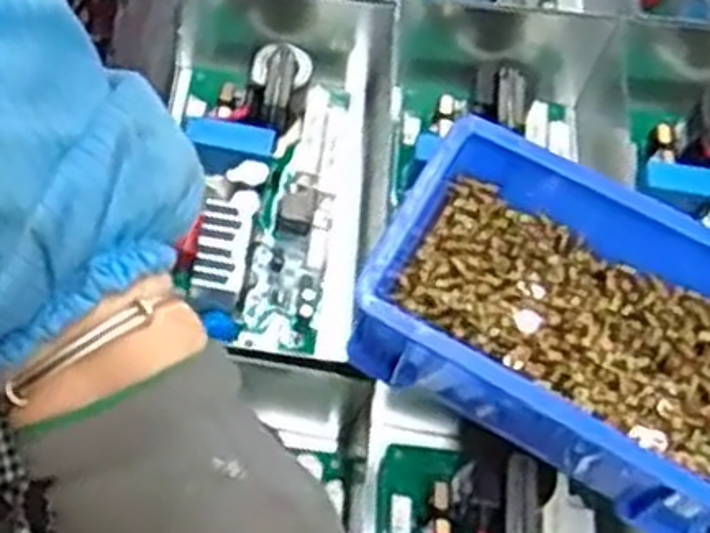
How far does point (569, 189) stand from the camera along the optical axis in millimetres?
444

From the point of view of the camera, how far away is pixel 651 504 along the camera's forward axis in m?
0.43

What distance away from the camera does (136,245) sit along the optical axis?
32.7cm

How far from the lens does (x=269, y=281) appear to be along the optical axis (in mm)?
519

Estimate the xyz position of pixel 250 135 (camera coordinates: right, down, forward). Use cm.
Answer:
(-5.0, -6.1, 51.6)

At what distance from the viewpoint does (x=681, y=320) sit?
44.6cm

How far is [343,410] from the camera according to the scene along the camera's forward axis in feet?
1.65

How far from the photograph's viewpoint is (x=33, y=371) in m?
0.32

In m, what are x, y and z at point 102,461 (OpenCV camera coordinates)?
(-0.073, 0.056, 0.320)

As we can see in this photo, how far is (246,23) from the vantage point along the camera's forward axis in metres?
0.57

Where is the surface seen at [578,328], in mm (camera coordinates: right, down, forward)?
(79, 22, 439)

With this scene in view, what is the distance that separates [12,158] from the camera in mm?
308
